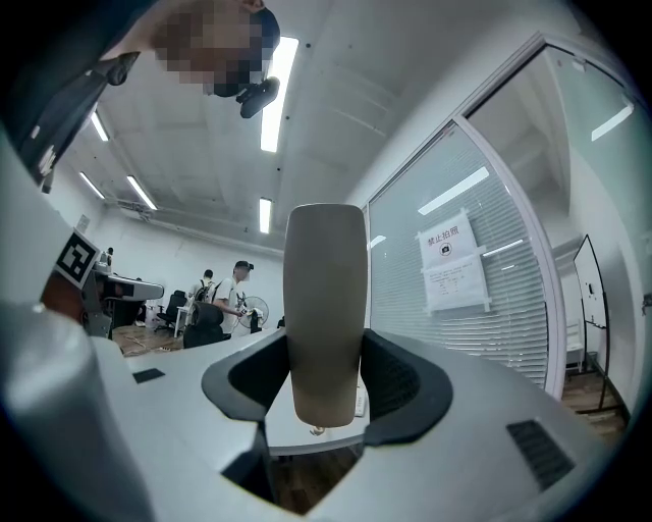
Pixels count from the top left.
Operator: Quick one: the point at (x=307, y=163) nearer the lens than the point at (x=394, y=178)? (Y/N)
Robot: N.
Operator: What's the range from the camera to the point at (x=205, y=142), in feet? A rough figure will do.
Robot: Approx. 7 ft.
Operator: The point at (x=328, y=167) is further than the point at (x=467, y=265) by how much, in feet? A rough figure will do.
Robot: Approx. 6 ft.
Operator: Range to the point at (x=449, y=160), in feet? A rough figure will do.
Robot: Approx. 2 ft.
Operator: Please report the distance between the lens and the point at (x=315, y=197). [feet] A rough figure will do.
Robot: Approx. 11 ft.
